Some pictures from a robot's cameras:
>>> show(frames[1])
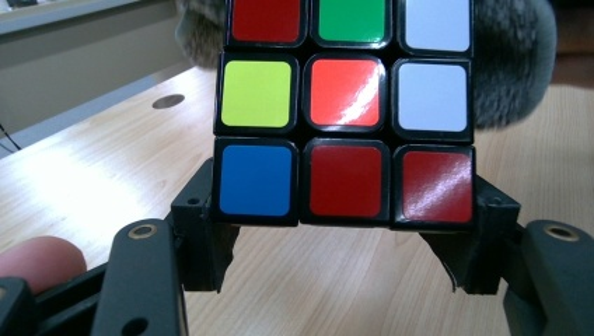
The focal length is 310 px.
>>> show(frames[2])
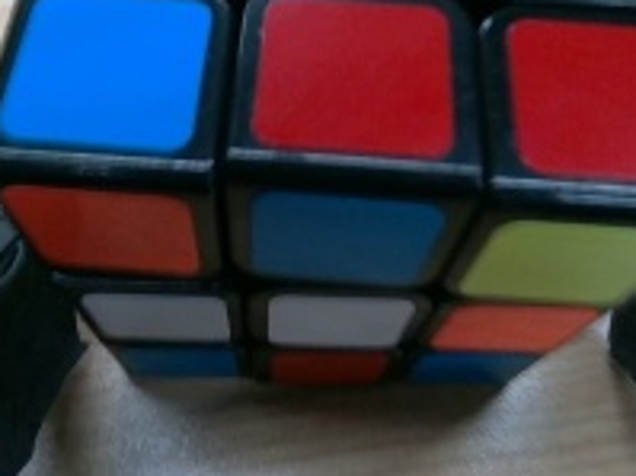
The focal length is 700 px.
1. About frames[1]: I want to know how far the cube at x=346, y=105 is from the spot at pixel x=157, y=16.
About 184.2 centimeters apart.
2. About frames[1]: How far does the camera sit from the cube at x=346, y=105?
I'd say 7.3 centimeters.
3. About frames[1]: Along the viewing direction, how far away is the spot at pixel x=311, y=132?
The spot at pixel x=311, y=132 sits about 7.4 centimeters away.
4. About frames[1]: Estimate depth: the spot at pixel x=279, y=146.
Around 7.3 centimeters.
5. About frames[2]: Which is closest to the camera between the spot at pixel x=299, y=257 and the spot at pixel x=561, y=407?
I'd say the spot at pixel x=299, y=257.
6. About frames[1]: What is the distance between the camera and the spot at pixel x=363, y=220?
7.0 centimeters or so.
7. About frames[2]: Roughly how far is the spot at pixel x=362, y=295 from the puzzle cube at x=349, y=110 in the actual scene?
Estimated: 2.0 centimeters.
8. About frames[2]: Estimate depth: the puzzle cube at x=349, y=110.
4.8 centimeters, roughly.
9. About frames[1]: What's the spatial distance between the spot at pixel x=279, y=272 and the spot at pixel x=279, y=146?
I'd say 15.0 centimeters.
